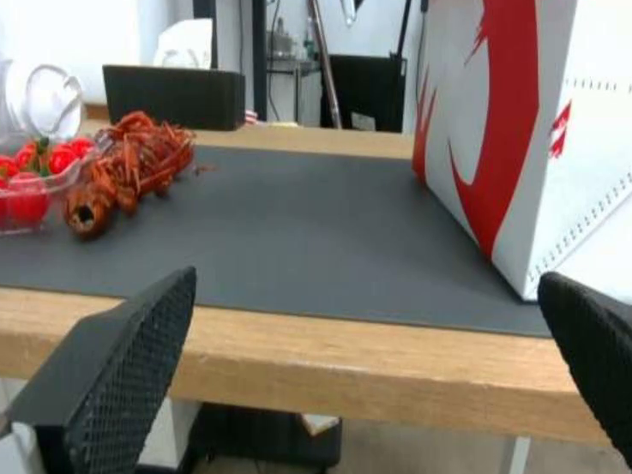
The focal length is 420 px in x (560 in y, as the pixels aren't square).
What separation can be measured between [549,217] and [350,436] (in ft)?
3.631

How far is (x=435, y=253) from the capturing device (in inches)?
11.84

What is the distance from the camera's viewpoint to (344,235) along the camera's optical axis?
1.079 ft

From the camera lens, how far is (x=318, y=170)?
514 mm

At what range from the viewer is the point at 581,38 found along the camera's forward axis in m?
0.204

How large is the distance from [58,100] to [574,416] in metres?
0.582

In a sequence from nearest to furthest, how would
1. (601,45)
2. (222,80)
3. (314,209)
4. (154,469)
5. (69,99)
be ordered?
(601,45) < (314,209) < (69,99) < (222,80) < (154,469)

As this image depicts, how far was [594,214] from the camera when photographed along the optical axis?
226 mm

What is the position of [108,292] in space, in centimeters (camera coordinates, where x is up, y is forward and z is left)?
(-2.5, 24.4, 12.0)

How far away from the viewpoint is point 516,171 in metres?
0.246

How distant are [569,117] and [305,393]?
6.76 inches

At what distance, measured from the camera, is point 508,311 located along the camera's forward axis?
23.0cm

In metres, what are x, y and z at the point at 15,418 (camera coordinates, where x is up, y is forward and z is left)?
(-0.023, 0.069, 0.050)

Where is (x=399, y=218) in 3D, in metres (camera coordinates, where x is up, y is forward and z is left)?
(0.012, 0.368, -0.074)

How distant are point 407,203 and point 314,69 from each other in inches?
84.06

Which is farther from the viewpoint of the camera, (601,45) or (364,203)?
(364,203)

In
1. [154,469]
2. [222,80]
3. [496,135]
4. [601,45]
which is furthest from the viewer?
[154,469]

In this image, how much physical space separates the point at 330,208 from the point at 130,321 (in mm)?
298

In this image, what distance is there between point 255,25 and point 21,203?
1.219 meters

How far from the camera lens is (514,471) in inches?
34.99

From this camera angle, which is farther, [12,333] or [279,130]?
[279,130]

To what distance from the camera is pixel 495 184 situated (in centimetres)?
26.9

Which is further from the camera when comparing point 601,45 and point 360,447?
point 360,447
